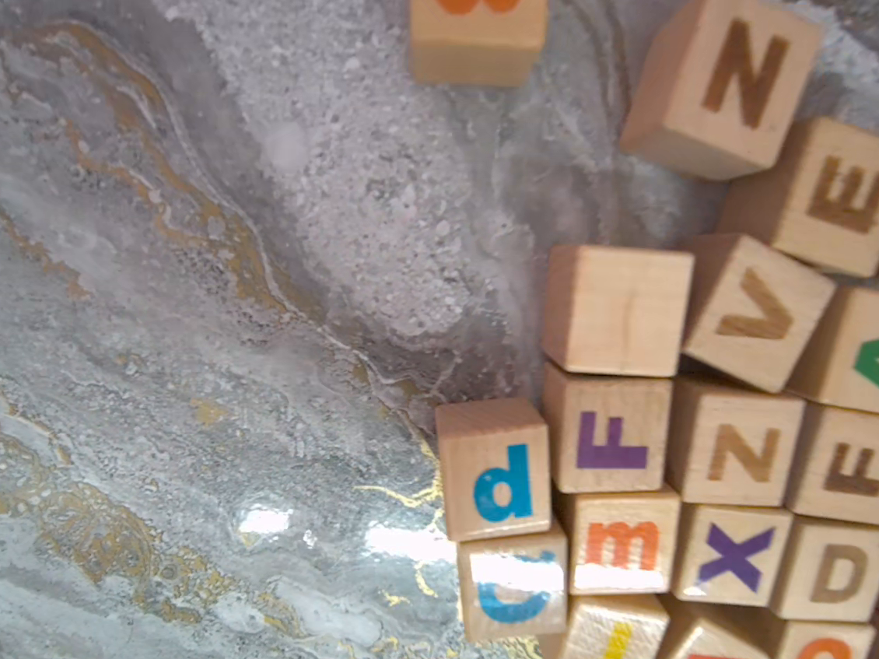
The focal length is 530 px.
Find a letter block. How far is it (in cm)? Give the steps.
Pixel: (727, 67)
Opposite edges: (647, 56), (794, 112)
Size in pixels = √((794 − 647)² + (112 − 56)²) = 157 px
True size ≈ 3.7 cm
Depth = focal length × true size / size in pixels = 530 × 3.7 / 157 = 12.5 cm
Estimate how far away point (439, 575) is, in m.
0.178
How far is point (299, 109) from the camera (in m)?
0.140
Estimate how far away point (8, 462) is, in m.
0.157
